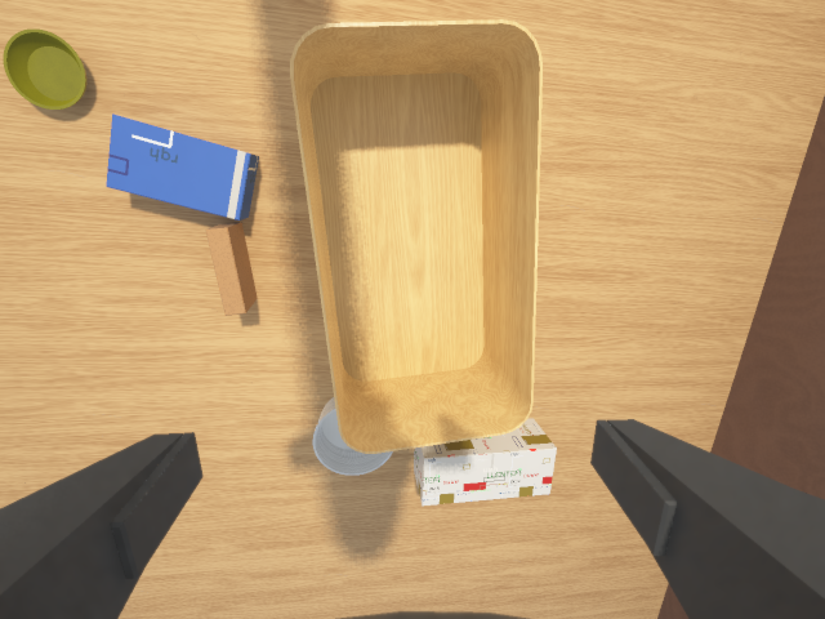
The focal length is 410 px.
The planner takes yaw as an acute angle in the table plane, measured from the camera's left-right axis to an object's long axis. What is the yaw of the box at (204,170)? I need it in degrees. 16°.
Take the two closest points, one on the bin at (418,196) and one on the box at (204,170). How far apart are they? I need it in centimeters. 4.5 cm.
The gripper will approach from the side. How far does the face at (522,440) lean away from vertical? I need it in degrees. 0°.
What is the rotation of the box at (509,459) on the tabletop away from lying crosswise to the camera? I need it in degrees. 1°.
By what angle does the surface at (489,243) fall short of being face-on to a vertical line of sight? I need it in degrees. 89°.
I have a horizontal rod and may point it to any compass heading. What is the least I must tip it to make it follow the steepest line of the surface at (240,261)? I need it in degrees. 89°.
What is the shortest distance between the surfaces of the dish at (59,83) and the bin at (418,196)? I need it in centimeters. 16.0 cm.
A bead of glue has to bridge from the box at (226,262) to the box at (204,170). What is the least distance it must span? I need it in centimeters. 0.6 cm.
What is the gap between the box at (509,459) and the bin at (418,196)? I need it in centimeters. 5.9 cm.
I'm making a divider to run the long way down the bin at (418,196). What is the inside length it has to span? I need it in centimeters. 27.9 cm.
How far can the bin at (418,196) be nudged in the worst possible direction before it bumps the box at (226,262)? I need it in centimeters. 6.8 cm.
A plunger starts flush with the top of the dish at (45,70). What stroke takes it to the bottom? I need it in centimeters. 1.1 cm.
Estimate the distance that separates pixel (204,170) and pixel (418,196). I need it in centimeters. 17.6 cm.
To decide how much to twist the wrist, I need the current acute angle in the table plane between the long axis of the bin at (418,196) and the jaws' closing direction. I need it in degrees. 87°.
